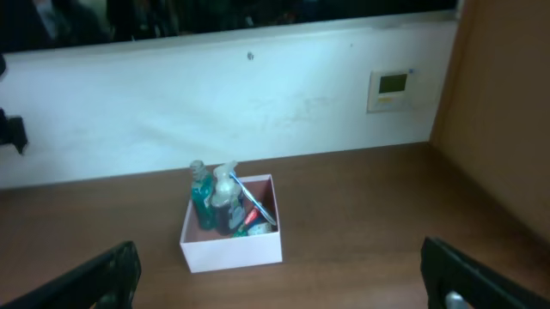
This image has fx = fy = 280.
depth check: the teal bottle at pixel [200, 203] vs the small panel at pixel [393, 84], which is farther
the small panel

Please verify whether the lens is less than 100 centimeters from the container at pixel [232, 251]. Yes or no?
yes

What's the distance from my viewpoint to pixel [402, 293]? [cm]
50.9 centimeters

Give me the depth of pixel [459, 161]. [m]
0.814 meters

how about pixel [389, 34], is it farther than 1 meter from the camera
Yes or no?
no

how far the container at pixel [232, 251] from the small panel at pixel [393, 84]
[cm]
65.1 centimeters

